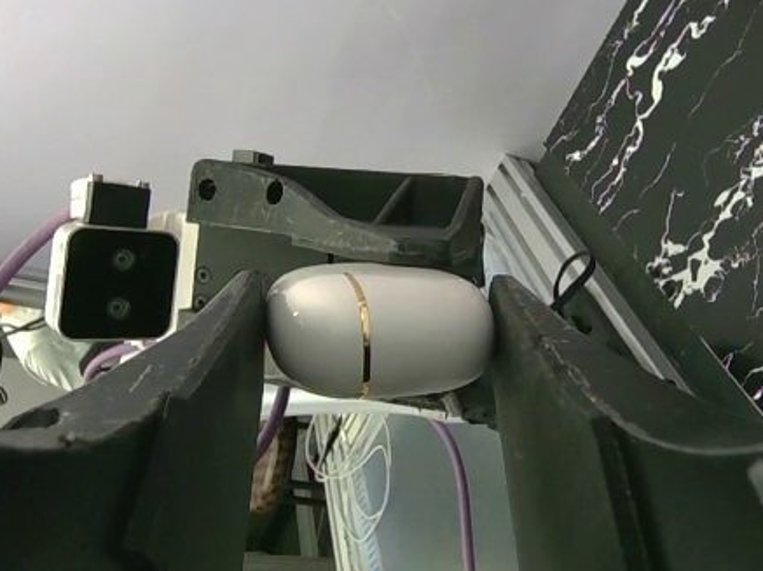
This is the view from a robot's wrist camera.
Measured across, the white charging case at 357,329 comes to 24 millimeters.
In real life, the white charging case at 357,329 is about 42 millimeters long.
